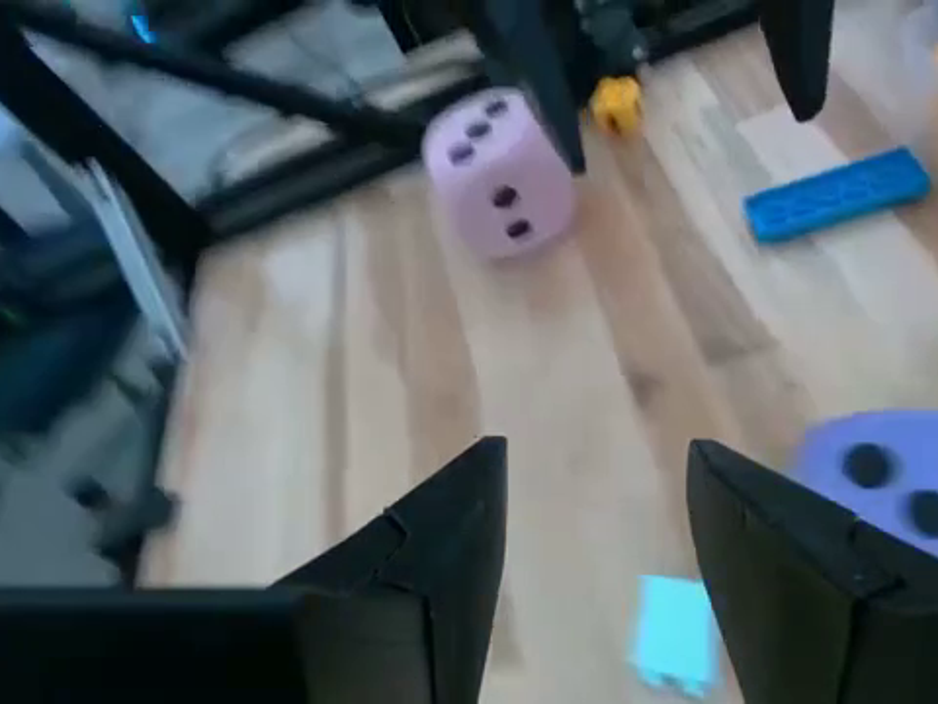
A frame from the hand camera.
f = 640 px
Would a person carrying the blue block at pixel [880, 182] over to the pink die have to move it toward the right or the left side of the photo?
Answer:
left
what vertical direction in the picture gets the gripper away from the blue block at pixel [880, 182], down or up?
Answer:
down
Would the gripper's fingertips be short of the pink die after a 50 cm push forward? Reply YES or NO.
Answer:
NO
